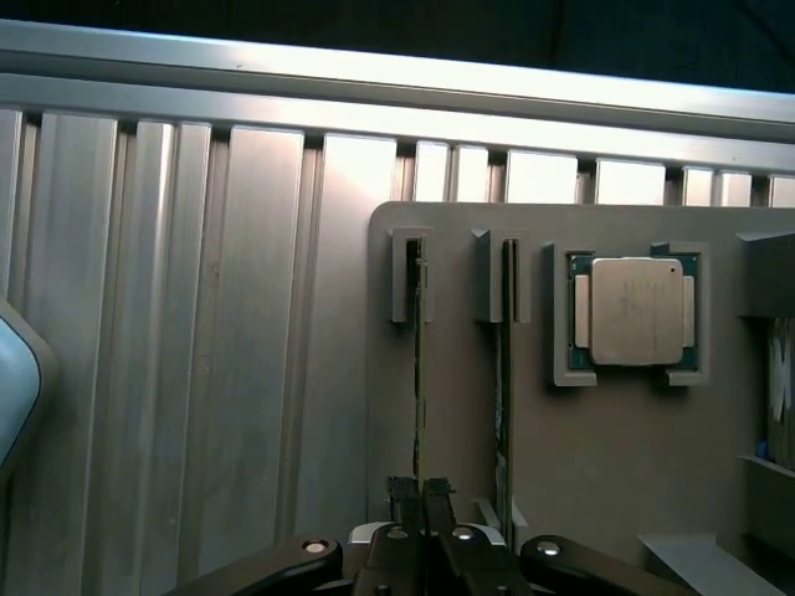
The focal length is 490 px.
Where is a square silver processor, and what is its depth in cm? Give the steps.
Position in the image: (636, 292)
Opposite edges: (637, 258), (637, 365)
Size in pixels = 365 − 258 = 107 px
Actual size ≈ 4.2 cm
Distance from the camera = focal length × actual size ÷ size in pixels = 490 × 4.2 ÷ 107 = 19.2 cm
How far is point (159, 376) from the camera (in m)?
0.21
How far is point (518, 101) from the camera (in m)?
0.21
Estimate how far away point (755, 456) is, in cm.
20.7
